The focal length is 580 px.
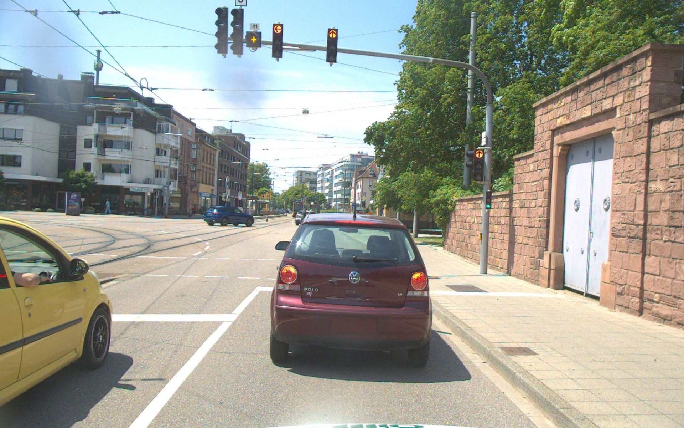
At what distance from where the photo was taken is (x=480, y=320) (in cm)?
789

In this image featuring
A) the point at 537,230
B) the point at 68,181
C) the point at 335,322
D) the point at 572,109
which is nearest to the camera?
the point at 335,322

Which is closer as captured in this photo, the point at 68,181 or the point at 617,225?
the point at 617,225

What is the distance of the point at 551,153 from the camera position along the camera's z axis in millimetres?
12361

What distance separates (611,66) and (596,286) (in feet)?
12.4

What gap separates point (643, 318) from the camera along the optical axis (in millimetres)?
8347

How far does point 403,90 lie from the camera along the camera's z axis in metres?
28.3

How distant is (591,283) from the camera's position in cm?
1083

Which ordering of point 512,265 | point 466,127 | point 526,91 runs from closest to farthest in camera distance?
point 512,265
point 526,91
point 466,127

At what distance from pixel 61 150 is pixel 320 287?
7362 centimetres

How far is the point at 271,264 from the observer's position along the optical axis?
15.8m

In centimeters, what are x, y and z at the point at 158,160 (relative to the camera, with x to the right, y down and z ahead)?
(-2488, -630, 7558)

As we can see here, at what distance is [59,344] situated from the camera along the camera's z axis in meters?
4.54

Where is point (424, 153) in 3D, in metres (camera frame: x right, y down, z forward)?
(4.01, -2.83, 30.08)

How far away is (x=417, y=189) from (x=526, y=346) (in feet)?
109

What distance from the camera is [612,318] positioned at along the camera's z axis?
27.1 ft

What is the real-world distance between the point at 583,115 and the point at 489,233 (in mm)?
4962

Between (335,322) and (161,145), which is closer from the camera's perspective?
(335,322)

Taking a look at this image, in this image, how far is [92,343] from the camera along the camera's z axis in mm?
5193

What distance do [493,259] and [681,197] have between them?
903 cm

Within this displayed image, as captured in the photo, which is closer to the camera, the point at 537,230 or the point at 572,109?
the point at 572,109

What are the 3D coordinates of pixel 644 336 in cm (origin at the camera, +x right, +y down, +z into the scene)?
(356, 144, 689)

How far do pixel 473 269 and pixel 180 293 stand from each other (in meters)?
8.87
